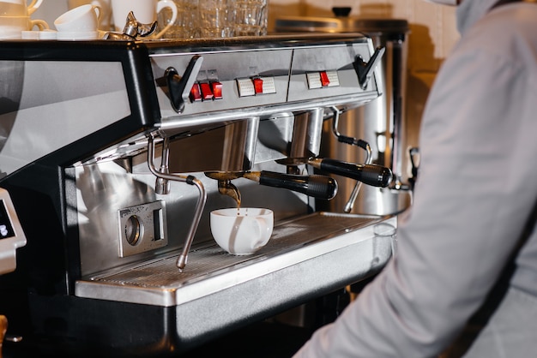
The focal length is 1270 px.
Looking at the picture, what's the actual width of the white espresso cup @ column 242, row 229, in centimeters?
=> approximately 9.1 centimeters
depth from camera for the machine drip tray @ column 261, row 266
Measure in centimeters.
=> approximately 185.0 centimeters
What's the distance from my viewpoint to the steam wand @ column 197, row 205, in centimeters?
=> approximately 173.1 centimeters
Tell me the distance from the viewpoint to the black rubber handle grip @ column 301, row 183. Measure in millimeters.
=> approximately 1878 millimeters
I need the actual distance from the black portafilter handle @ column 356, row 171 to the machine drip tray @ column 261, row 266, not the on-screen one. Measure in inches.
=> approximately 9.5 inches
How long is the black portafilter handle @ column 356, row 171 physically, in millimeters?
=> approximately 131 millimeters
